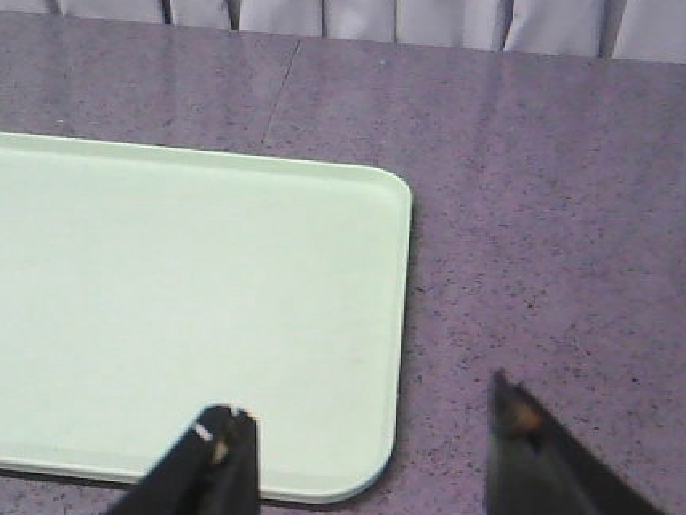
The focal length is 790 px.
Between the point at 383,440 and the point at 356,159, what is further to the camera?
the point at 356,159

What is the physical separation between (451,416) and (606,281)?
0.149 metres

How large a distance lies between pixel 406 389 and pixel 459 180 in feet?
0.662

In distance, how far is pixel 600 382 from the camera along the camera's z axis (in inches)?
16.09

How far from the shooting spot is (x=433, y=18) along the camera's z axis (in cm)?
71.7

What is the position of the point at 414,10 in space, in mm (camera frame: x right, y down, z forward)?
(65, -225, 714)

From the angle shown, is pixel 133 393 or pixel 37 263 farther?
pixel 37 263

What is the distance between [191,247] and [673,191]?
0.333m

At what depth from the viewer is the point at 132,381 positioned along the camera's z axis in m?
0.397

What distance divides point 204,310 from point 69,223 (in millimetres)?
119

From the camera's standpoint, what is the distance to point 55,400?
15.16 inches

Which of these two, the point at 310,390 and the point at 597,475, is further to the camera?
the point at 310,390

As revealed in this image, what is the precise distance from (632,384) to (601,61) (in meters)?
0.401

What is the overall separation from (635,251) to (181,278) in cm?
28.0

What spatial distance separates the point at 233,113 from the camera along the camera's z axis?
24.33 inches

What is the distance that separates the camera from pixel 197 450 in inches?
3.80

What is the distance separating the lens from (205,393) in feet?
1.283

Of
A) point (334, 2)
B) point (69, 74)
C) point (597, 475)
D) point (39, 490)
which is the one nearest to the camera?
point (597, 475)

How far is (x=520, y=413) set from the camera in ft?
0.340

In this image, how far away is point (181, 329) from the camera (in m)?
0.425

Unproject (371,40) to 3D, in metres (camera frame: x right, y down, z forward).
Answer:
(0.026, -0.203, 0.736)

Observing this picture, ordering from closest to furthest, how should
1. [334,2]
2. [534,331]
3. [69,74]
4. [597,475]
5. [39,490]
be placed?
[597,475] < [39,490] < [534,331] < [69,74] < [334,2]

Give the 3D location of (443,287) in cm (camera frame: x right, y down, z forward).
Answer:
(5.9, 1.8, 46.3)
